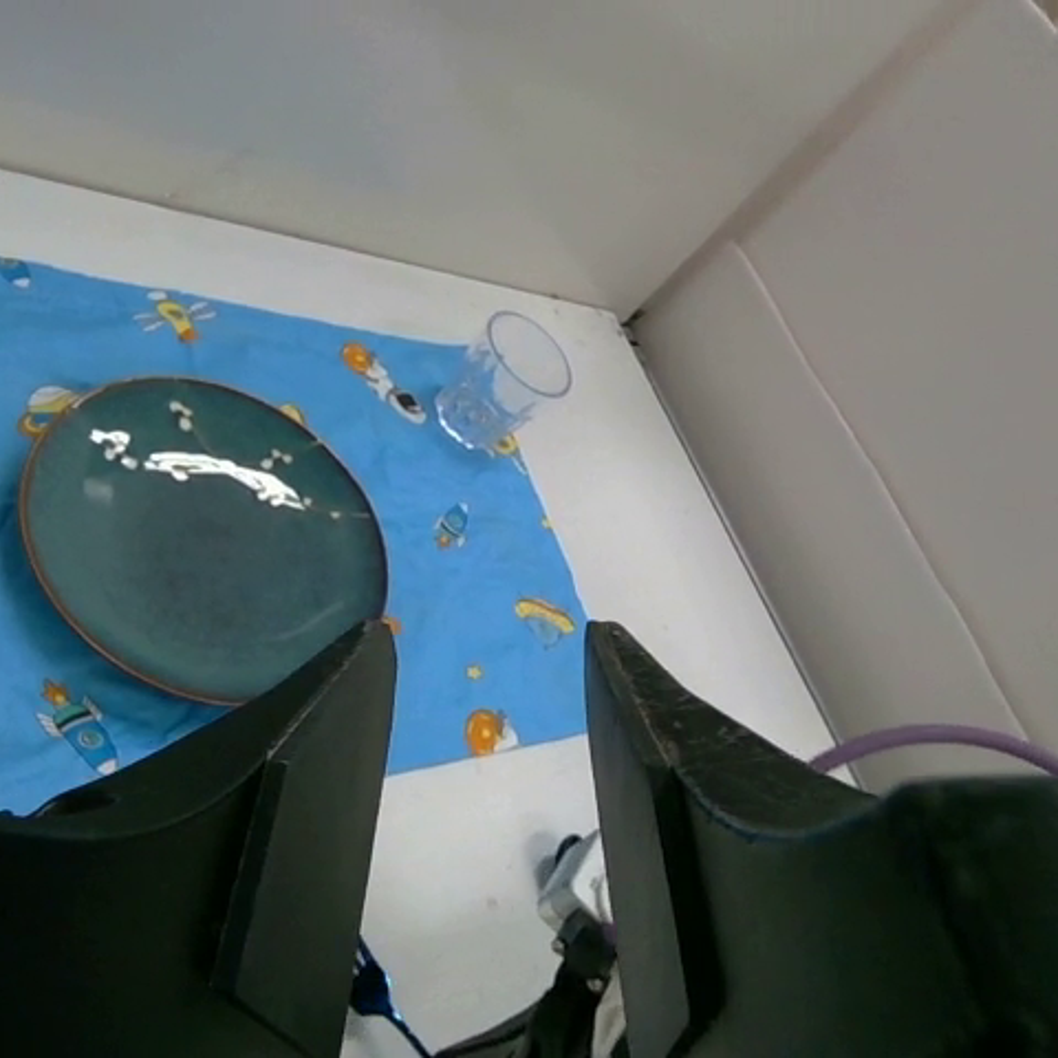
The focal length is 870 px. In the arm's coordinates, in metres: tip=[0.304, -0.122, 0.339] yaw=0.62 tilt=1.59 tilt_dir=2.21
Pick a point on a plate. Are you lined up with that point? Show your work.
Plate: at (206, 541)
Going straight down, the gripper lands at: (23, 998)
Offset right in the image ≈ 0.015 m
Offset up in the image ≈ 0.245 m
Image right, in the arm's axes = (cos(yaw), sin(yaw)) = (cos(0.62), sin(0.62)) = (0.814, 0.581)
Image up, in the arm's axes = (-sin(yaw), cos(yaw)) = (-0.581, 0.814)
Move = offset right × image right + offset up × image up = 0.015 × (0.814, 0.581) + 0.245 × (-0.581, 0.814) = (-0.130, 0.208) m
Target = tip + move = (0.304, -0.122) + (-0.130, 0.208) = (0.174, 0.086) m
Length of the move = √((-0.130)² + 0.208²) = 0.245 m
Lined up (within 0.02 m)? 0.245 ≥ 0.02, so no
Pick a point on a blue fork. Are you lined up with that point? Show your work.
Blue fork: at (371, 997)
Going straight down, the gripper lands at: (23, 998)
Offset right in the image ≈ 0.164 m
Offset up in the image ≈ 0.023 m
Image right, in the arm's axes = (cos(yaw), sin(yaw)) = (cos(0.62), sin(0.62)) = (0.814, 0.581)
Image up, in the arm's axes = (-sin(yaw), cos(yaw)) = (-0.581, 0.814)
Move = offset right × image right + offset up × image up = 0.164 × (0.814, 0.581) + 0.023 × (-0.581, 0.814) = (0.120, 0.114) m
Target = tip + move = (0.304, -0.122) + (0.120, 0.114) = (0.424, -0.008) m
Length of the move = √(0.120² + 0.114²) = 0.166 m
Lined up (within 0.02 m)? 0.166 ≥ 0.02, so no
